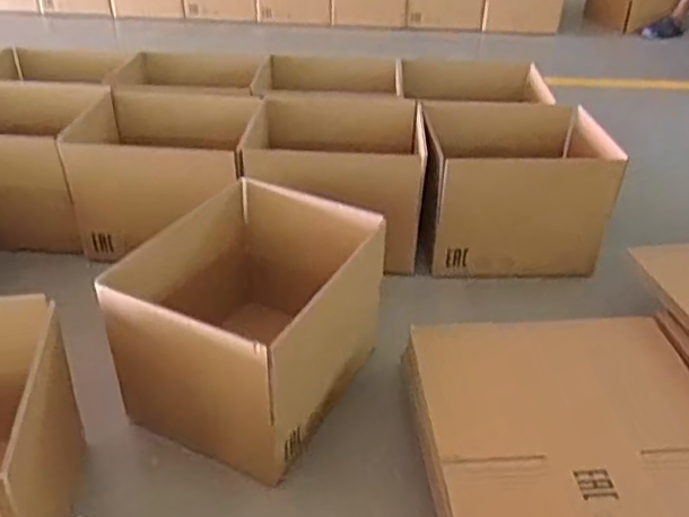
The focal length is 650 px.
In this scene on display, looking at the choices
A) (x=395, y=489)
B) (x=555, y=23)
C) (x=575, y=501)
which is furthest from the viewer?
(x=555, y=23)

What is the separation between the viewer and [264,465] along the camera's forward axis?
102.9 centimetres

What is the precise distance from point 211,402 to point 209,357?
0.114 metres

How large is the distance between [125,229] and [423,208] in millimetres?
675

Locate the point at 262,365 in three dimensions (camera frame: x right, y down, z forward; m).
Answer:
(-0.115, 0.150, 0.910)

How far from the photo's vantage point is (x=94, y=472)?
1.098 meters

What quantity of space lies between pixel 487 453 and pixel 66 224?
1.040 metres

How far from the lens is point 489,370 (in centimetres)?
108.4

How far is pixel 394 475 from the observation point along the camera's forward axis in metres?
1.051

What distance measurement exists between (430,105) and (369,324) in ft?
2.848

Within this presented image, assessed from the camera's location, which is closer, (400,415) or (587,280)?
(400,415)

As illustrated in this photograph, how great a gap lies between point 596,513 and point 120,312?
2.435 ft

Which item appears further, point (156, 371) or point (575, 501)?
point (156, 371)

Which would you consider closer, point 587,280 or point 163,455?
point 163,455

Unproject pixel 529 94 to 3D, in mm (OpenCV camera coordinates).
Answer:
(507, -452, 1784)

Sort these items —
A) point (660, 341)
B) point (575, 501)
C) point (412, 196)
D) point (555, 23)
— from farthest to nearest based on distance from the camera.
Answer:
point (555, 23) > point (412, 196) > point (660, 341) > point (575, 501)

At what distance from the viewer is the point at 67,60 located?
189.8 cm

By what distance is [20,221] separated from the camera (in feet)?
4.832

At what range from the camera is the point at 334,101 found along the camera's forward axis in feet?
5.226

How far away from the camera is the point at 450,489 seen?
909mm

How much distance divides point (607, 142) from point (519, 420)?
29.95 inches

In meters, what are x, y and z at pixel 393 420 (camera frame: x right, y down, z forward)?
(0.088, 0.291, 1.167)

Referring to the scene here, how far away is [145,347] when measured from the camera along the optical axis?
3.369 feet
